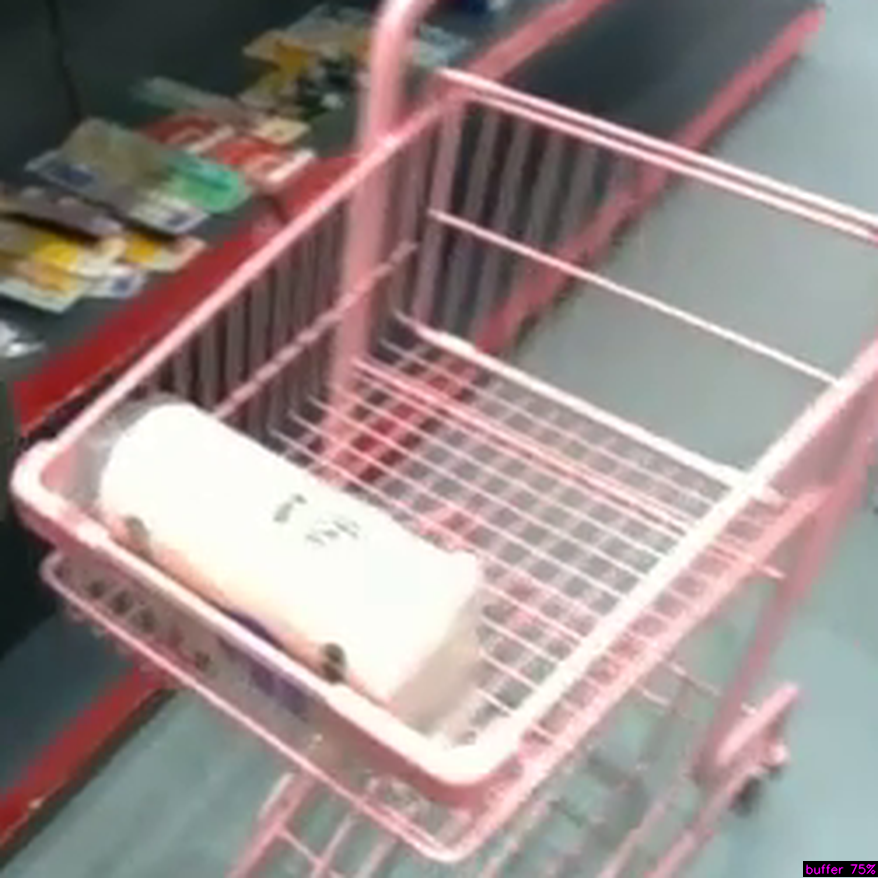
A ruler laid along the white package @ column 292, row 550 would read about 8.4 inches.
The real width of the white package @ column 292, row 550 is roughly 3.0 inches.
